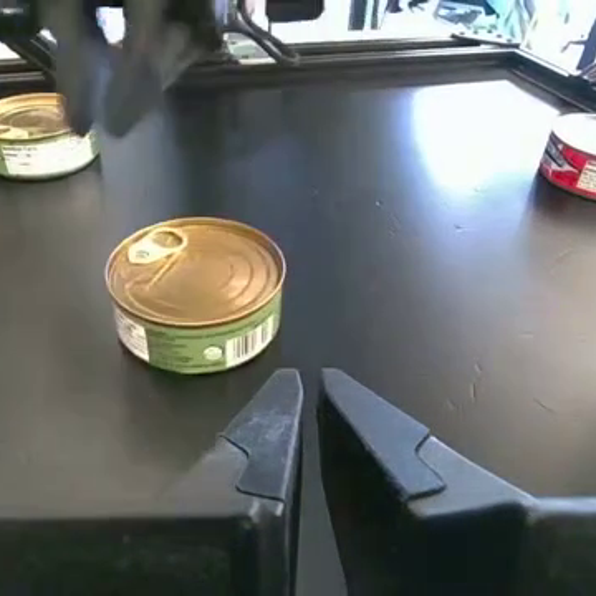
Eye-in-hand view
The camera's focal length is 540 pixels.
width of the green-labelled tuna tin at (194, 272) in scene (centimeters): 7.4
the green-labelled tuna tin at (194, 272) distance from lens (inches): 9.8
